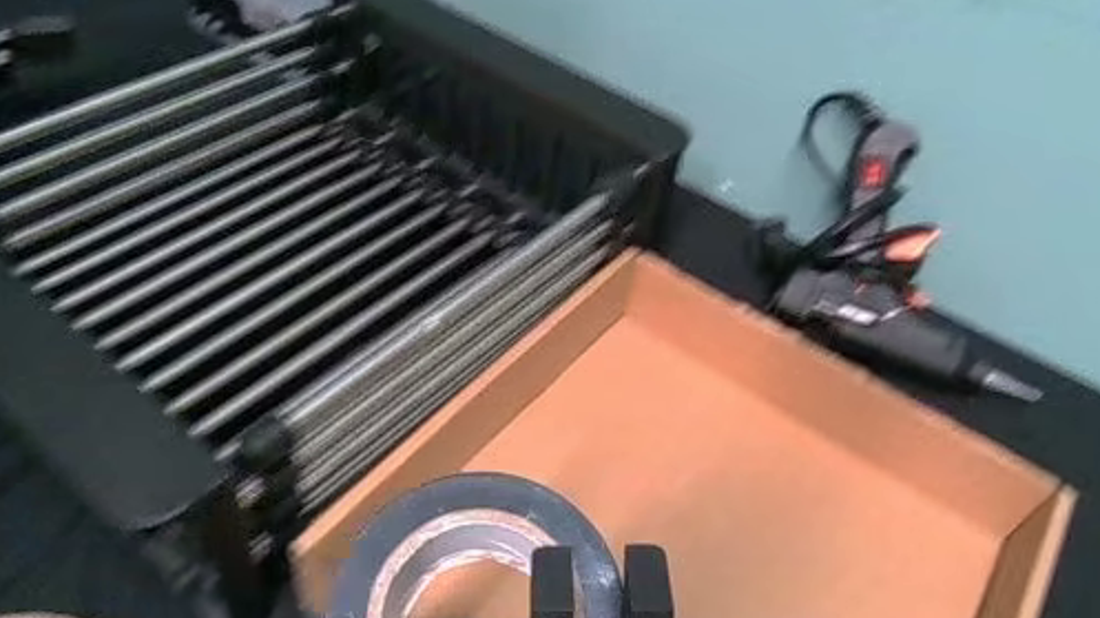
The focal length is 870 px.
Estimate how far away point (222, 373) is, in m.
0.353
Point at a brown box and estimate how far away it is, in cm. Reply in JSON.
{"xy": [844, 530], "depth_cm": 34.8}
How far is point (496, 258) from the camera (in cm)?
43.0
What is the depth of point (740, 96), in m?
0.463
